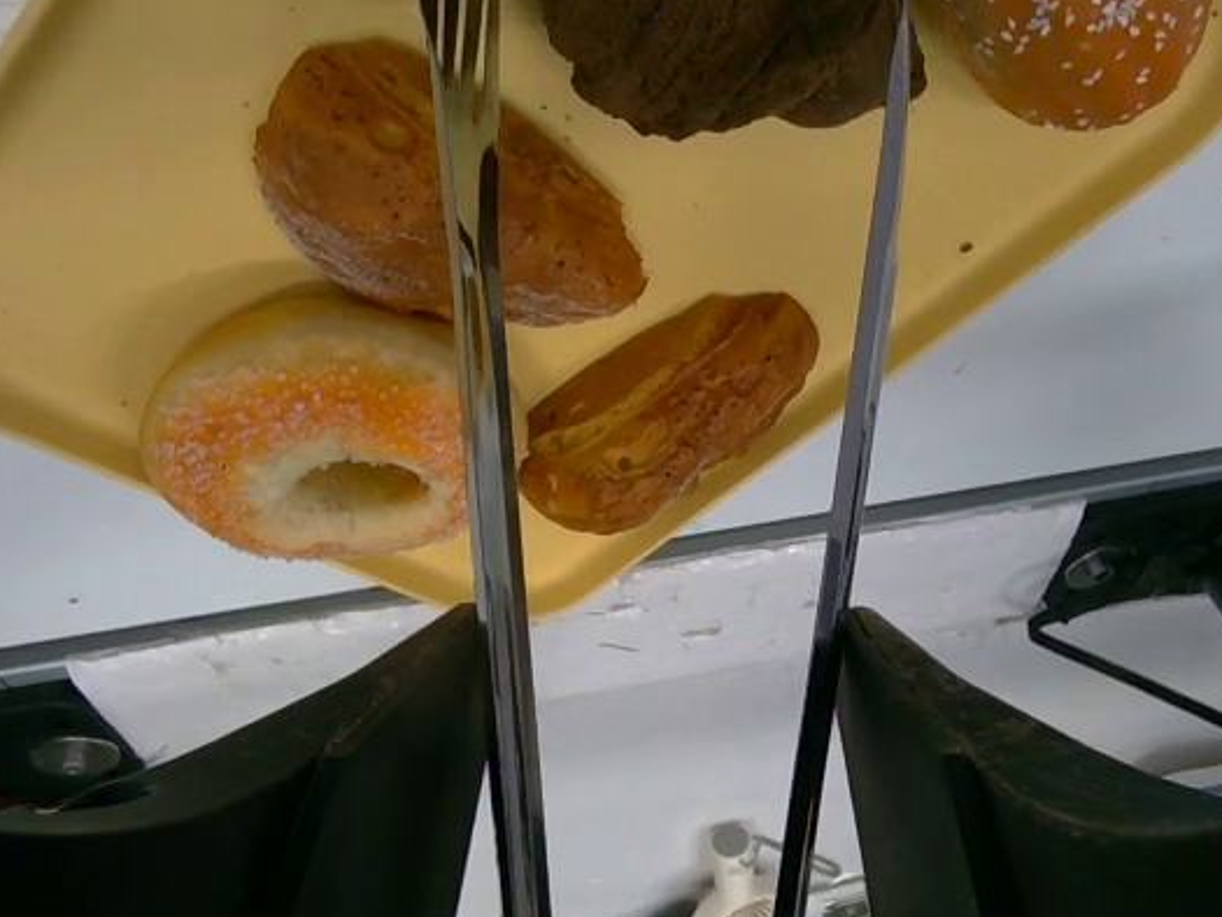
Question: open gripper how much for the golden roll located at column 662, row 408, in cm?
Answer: Approximately 4.7 cm.

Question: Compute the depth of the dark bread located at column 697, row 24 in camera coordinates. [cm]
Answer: Approximately 16.5 cm.

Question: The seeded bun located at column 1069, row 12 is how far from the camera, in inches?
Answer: Approximately 7.1 in.

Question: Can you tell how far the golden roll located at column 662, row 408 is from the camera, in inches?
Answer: Approximately 10.5 in.

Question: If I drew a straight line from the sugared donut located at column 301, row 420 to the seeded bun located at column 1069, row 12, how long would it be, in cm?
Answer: Approximately 19.3 cm.

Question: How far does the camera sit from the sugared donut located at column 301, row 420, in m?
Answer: Approximately 0.222 m.

